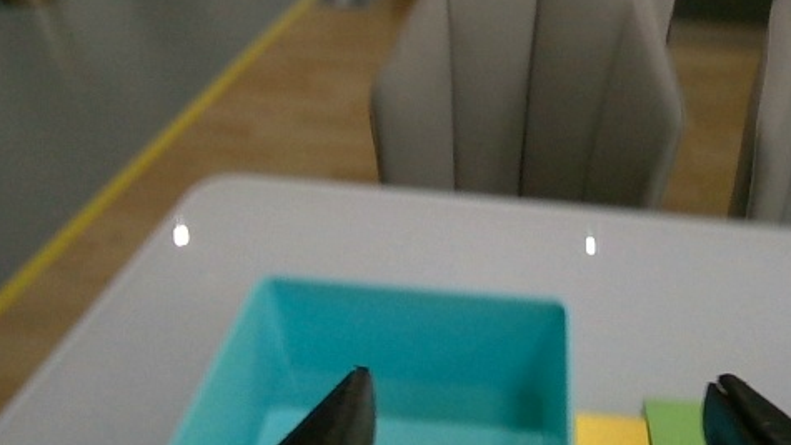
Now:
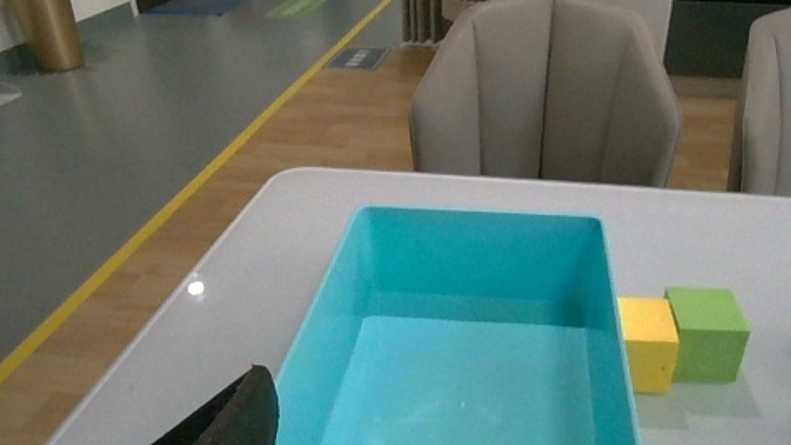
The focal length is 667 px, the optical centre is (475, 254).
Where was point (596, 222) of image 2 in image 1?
[559, 308]
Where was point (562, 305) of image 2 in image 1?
[517, 398]
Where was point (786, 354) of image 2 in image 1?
out of view
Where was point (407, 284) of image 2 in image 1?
[329, 362]
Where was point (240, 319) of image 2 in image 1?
[123, 405]
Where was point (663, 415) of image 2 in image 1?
out of view
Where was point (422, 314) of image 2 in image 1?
hidden
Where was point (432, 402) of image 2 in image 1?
out of view
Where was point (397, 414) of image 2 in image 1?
out of view
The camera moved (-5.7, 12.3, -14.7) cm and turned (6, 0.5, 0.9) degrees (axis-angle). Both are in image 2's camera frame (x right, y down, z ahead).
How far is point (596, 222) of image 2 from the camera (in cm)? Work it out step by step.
Same point in image 1: (559, 308)
Lens distortion: small
Corrected for the turn = (559, 308) rotated by (-6, -0.5, -0.9) degrees = (556, 378)
Disparity in y = 378 − 222 = 156 px
Pixels from centre = 378 − 254 = 124 px
Depth = (focal length × move down − pixels from centre × move ahead) / disparity = (667 × 12.3 − 124 × (-14.7)) / 156 = (8204.1 − (-1822.8)) / 156 = 10026.9 / 156 = 64.3 cm
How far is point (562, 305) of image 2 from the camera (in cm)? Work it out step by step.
Same point in image 1: (517, 398)
Lens distortion: small
Corrected for the turn = (517, 398) rotated by (-6, -0.5, -0.9) degrees = (515, 472)
Disparity in y = 472 − 305 = 167 px
Pixels from centre = 472 − 254 = 218 px
Depth = (focal length × move down − pixels from centre × move ahead) / disparity = (667 × 12.3 − 218 × (-14.7)) / 167 = (8204.1 − (-3204.6)) / 167 = 11408.7 / 167 = 68.3 cm
